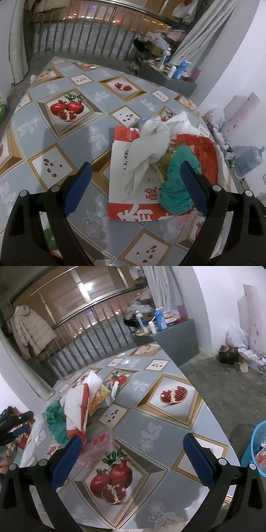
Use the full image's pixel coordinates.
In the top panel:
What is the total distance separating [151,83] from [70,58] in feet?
5.580

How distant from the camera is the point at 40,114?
0.219 m

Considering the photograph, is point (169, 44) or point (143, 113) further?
point (169, 44)

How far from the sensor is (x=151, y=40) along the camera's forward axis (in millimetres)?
1271

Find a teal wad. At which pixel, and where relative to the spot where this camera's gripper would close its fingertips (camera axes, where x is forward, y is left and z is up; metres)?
(177,184), offset (0.015, -0.053, -0.035)

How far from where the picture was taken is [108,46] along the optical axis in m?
1.776

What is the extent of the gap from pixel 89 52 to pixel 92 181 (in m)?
2.274

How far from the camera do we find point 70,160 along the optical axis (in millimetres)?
193

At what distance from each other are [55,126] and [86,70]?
0.949ft

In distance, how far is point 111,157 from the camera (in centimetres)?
20.9

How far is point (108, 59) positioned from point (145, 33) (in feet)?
2.577

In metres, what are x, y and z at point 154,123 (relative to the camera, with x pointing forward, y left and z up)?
(0.233, -0.040, 0.018)

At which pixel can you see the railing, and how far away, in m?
(95, 39), 1.606 m

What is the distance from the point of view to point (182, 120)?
26.7 cm

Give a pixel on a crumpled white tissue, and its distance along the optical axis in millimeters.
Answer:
(148, 147), 186 millimeters

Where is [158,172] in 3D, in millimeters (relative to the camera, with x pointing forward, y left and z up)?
(205, -43, -68)

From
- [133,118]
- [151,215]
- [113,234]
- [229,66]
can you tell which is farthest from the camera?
[229,66]

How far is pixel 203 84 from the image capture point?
1195 mm

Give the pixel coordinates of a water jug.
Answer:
(248,160)

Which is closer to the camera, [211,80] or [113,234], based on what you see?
[113,234]

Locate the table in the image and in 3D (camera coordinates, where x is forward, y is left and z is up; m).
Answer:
(54, 143), at (0.198, 0.145, -0.020)

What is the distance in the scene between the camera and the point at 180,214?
0.168 m
